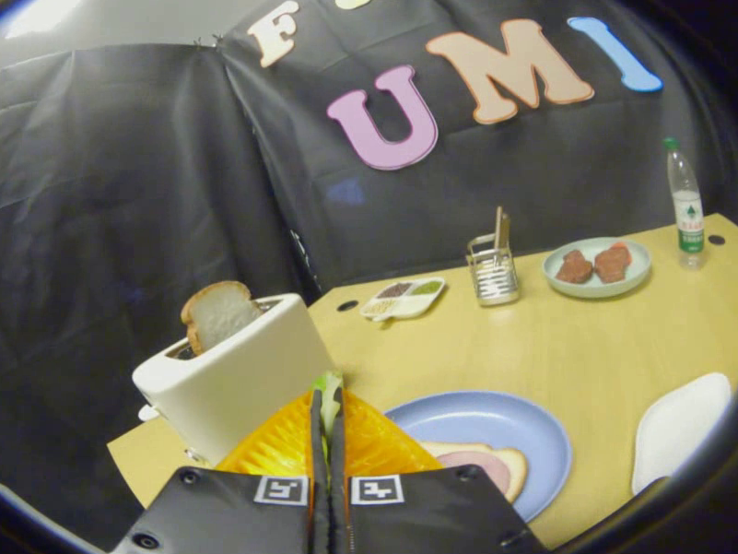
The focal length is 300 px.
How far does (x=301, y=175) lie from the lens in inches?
37.26

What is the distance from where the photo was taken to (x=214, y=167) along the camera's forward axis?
0.781 m

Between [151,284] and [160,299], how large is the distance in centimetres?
4.9

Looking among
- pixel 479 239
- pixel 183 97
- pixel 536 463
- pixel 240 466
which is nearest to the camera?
pixel 240 466

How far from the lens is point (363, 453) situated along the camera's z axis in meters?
0.088

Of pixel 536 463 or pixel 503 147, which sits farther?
pixel 503 147

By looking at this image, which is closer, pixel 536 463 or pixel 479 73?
pixel 536 463

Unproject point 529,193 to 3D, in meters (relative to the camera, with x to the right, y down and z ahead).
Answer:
(0.421, -0.245, 0.679)

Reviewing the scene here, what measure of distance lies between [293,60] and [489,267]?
39.21 inches

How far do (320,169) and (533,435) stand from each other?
0.962 metres

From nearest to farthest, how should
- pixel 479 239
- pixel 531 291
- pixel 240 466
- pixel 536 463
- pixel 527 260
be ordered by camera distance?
1. pixel 240 466
2. pixel 536 463
3. pixel 531 291
4. pixel 479 239
5. pixel 527 260

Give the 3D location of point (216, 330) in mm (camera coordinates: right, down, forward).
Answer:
(-156, 64, 279)

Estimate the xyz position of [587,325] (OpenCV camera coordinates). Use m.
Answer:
(0.297, 0.073, 0.324)

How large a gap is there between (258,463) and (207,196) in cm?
85.8

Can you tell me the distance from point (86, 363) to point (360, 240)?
0.893 metres

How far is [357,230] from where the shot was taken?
3.141ft

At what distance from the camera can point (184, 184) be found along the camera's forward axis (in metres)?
0.704

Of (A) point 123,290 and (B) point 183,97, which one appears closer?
(A) point 123,290

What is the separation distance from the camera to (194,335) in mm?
262

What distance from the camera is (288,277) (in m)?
0.945

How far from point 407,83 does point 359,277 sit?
713 millimetres

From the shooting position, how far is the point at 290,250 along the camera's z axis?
0.981 metres

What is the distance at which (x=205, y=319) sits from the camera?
274 millimetres
